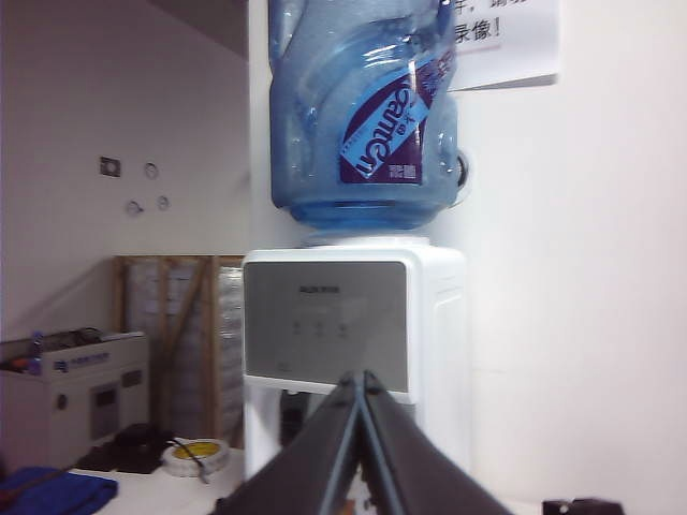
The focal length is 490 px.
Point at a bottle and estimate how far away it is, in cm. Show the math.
Pixel: (363, 118)
Opposite edges: (270, 115), (455, 113)
Size in pixels = √((455 − 270)² + (115 − 113)²) = 185 px
True size ≈ 25.0 cm
Distance from the camera = focal length × true size / size in pixels = 490 × 25.0 / 185 = 66.2 cm
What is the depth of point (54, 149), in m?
2.414
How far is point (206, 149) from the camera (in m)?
3.441
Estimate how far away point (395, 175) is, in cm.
60.5
